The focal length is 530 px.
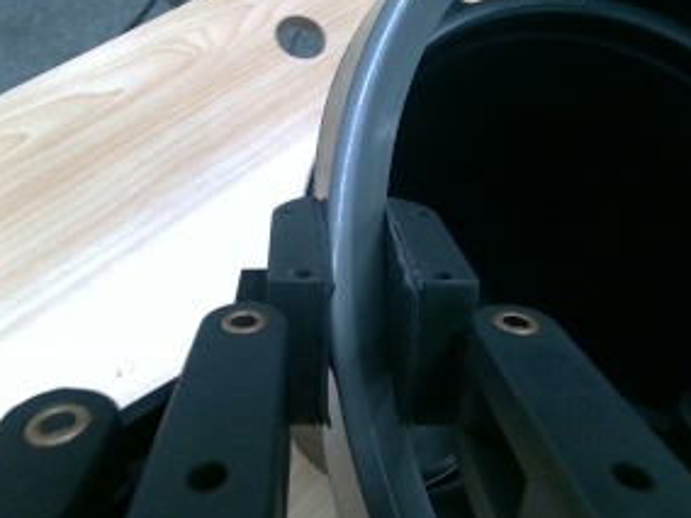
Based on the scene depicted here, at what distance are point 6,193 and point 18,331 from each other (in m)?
0.109

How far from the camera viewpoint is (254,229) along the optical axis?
0.436m

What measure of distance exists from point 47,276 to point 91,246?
0.123 ft

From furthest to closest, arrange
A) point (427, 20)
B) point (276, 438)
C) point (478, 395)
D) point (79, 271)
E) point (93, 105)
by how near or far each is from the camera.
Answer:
point (93, 105)
point (79, 271)
point (427, 20)
point (478, 395)
point (276, 438)

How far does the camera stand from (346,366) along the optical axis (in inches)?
3.38

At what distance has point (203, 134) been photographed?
0.449 meters

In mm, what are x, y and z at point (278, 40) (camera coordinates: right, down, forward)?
(-65, -210, 503)

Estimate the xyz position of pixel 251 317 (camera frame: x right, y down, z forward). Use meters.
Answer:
(-0.014, 0.008, 0.075)

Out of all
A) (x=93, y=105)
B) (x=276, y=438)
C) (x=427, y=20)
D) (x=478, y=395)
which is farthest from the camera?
(x=93, y=105)

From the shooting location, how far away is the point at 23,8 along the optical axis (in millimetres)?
1102

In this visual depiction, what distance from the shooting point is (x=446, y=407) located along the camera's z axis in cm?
8.4

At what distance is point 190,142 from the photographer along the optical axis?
44.4 cm

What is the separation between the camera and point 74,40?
1.115 metres

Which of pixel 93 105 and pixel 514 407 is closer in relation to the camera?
pixel 514 407

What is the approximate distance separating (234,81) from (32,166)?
184mm

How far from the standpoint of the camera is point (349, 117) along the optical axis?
94 millimetres

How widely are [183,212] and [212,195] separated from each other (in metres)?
0.028

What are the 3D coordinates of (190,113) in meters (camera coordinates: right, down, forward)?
(-0.134, -0.127, 0.452)

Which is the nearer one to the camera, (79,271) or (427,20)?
(427,20)

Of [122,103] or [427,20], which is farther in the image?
[122,103]

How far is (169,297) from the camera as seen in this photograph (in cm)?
40.1

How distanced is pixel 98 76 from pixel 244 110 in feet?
0.413

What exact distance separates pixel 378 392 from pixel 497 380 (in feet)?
0.080
